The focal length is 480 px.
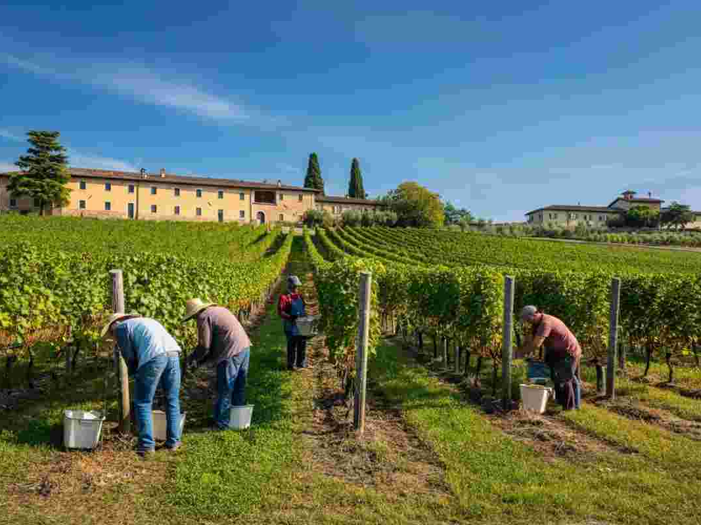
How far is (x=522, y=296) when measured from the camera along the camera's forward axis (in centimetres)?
1147

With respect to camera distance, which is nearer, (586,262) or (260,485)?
(260,485)

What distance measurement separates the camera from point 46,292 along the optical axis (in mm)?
7430

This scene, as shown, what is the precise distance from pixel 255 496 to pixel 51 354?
24.9 feet

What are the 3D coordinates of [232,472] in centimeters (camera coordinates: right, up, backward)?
(-125, -221, -510)

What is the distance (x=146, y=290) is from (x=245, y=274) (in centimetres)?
834

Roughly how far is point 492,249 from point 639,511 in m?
42.4

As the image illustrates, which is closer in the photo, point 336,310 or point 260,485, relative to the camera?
point 260,485

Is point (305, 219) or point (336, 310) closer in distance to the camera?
point (336, 310)

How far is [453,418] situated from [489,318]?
239 centimetres

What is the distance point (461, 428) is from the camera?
640cm

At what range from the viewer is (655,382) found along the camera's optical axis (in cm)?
907

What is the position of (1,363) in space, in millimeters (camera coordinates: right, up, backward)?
(-6679, -1933, -9346)

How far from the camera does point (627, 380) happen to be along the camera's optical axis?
9.11 metres

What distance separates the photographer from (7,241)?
33668mm

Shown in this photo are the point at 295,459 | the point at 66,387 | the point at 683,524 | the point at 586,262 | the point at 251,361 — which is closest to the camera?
the point at 683,524

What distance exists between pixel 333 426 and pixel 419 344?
20.1 ft

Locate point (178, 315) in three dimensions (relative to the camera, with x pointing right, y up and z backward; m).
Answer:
(-2.92, -0.91, -8.22)

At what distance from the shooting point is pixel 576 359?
282 inches

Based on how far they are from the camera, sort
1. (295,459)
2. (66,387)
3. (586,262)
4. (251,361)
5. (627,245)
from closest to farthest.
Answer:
(295,459), (66,387), (251,361), (586,262), (627,245)

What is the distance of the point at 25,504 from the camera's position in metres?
4.46

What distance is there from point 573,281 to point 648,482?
587 centimetres

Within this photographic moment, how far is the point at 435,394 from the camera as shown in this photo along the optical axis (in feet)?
26.3
